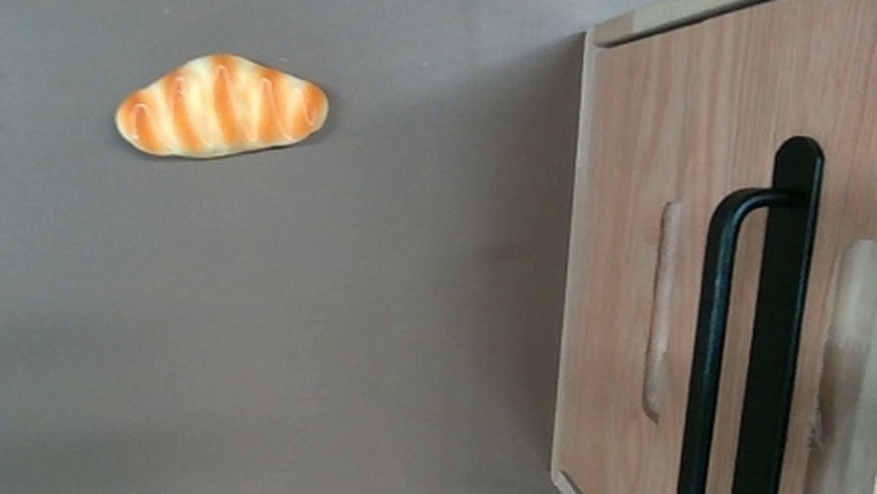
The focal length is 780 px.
Prompt: which way should the handle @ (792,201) move sideways to be horizontally centered in the image? one word please.
Response: left

Prompt: Is the croissant narrow enough to be grasped by fingers that can open only to 100mm? (yes/no)
Response: yes

Prompt: Which is it for the handle to reach the croissant: farther from the camera, or closer to it?
Response: farther

Prompt: Pick the croissant as your reference: is the handle to the left or to the right in the frame?
Response: right

Prompt: As the frame is displayed, does the croissant sit down or up from the handle?
Response: up

